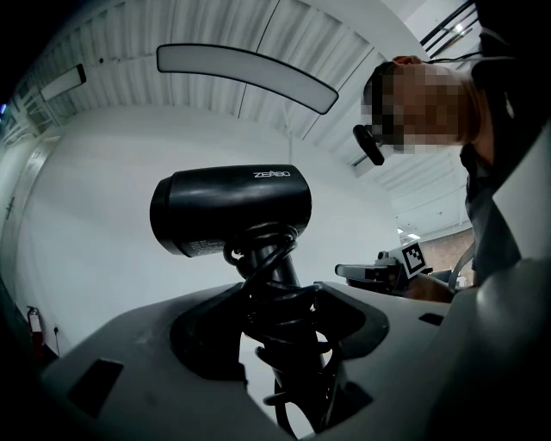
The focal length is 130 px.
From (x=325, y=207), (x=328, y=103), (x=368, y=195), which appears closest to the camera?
(x=328, y=103)

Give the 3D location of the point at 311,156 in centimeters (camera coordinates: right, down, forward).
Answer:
(35.7, -62.4, 118.4)

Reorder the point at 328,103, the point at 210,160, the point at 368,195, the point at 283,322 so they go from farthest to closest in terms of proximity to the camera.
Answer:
the point at 368,195
the point at 210,160
the point at 328,103
the point at 283,322

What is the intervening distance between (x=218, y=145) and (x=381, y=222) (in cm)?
193.2

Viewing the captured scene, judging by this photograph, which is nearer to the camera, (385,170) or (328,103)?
(328,103)

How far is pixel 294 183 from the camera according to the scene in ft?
0.358

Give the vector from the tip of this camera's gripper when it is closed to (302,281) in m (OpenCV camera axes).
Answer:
(0.177, 0.363, 0.707)

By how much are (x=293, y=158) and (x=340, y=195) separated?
57.7 centimetres

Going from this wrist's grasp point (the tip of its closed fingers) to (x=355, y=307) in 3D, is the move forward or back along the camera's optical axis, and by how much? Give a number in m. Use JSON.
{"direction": "back", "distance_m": 0.050}

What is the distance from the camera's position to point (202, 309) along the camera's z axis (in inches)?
2.40

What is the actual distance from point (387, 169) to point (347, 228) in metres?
1.037

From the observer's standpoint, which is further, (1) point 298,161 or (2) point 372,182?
(2) point 372,182

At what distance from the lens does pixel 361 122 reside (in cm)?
89.5

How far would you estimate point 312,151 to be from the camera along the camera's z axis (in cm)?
121.9

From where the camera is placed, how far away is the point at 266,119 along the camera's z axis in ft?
3.390

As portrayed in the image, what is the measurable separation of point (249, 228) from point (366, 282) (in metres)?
0.278

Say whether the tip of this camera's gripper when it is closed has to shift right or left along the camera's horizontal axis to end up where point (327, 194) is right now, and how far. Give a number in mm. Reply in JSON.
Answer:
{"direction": "right", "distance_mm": 469}

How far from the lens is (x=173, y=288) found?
1.726 ft

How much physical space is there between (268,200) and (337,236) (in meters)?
1.077

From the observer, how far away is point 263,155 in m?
0.988

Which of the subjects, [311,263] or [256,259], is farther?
[311,263]

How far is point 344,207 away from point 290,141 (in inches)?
32.26

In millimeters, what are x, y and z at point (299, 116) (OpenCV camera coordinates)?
(216, -920, 975)

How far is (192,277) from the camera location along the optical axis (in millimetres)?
585

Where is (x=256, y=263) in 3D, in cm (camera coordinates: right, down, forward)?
(-1.5, 3.6, 10.2)

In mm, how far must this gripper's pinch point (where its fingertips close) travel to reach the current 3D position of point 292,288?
16

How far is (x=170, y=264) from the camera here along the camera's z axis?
56.2 centimetres
